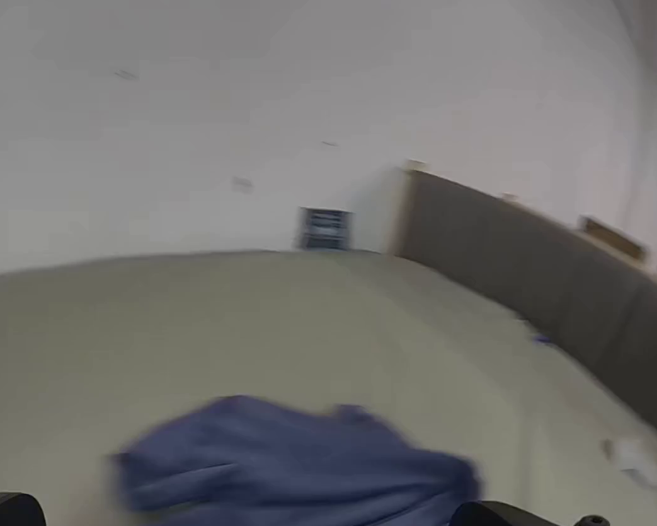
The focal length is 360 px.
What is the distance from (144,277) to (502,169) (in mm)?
1717

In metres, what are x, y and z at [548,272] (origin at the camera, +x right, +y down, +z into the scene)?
(0.576, -0.001, 0.841)

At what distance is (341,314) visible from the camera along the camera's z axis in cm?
73.9

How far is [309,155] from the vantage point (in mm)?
1088

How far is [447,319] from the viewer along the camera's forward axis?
32.49 inches

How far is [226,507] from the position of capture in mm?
271

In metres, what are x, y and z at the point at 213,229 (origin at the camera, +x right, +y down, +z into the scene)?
(-0.322, -0.101, 0.988)

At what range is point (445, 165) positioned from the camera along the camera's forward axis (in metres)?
1.449

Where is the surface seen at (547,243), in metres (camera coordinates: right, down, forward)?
(0.575, -0.076, 0.848)

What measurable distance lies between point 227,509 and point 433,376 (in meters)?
0.427

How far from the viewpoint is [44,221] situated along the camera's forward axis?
69.3cm

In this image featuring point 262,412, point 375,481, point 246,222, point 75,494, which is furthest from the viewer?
point 246,222

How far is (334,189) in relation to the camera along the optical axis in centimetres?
118.5

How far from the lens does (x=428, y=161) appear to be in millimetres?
1385

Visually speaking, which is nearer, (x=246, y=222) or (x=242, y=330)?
(x=242, y=330)

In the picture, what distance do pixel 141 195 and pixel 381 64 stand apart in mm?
869

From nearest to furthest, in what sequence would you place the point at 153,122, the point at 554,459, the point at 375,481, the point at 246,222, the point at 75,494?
the point at 75,494 → the point at 375,481 → the point at 554,459 → the point at 153,122 → the point at 246,222

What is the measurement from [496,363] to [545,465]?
0.844 ft

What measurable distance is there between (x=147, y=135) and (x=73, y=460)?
77.3 centimetres

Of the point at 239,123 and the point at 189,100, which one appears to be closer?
the point at 189,100

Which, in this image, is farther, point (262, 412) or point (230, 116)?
point (230, 116)

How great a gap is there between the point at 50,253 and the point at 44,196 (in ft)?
0.497

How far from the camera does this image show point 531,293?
0.876 m
